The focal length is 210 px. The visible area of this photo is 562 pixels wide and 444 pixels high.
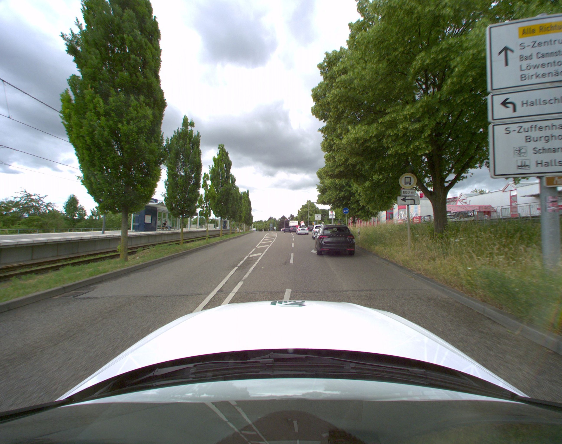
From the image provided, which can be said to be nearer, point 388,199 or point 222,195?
point 388,199

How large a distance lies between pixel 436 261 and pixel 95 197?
39.6ft

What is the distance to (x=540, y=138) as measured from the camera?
4.03 metres

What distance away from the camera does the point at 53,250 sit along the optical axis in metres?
11.6

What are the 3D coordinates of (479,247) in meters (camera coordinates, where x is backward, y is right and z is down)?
(-5.71, 5.29, 0.71)

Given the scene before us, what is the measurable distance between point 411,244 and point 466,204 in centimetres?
4415

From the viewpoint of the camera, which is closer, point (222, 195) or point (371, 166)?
point (371, 166)

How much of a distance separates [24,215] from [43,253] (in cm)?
5065

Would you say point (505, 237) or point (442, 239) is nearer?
point (505, 237)

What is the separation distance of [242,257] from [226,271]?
9.61 ft

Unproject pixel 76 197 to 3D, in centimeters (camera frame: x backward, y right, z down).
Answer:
(-2852, -2828, -315)

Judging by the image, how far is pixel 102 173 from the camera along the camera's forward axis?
808 cm

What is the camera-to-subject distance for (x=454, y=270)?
4.53m

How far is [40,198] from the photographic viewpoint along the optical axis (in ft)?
144

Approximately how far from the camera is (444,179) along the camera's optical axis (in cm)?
875

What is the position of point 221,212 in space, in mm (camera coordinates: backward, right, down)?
(-24486, -7374, -959)

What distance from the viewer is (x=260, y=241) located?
62.1 feet

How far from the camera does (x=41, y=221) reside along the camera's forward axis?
40.0 meters

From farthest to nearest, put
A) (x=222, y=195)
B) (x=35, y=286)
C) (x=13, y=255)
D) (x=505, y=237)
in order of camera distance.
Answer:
(x=222, y=195) → (x=13, y=255) → (x=505, y=237) → (x=35, y=286)

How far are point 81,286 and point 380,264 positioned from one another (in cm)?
887

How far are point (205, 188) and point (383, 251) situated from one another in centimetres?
1707

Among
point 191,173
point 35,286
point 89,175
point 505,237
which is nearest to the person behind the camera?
point 35,286

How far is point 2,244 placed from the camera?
350 inches
